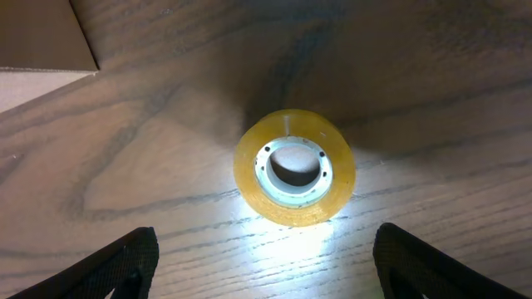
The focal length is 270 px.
Operator: how far do the fingers have to go forward to get to the yellow tape roll at x=294, y=166
Robot: 2.1 inches
Operator: How much do the fingers need to go left or right to get in line with the yellow tape roll at x=294, y=166?
Robot: right by 0.6 inches
